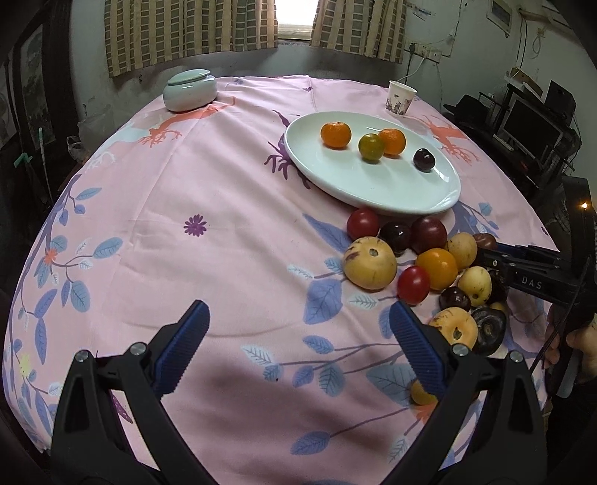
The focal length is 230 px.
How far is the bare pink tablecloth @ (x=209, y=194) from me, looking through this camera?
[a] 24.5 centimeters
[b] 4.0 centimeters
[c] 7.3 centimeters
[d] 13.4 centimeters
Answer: a
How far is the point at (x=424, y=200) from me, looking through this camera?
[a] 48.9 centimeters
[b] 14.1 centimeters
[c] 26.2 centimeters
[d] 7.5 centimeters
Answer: c
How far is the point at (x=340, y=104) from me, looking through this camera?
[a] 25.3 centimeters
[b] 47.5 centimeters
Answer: b
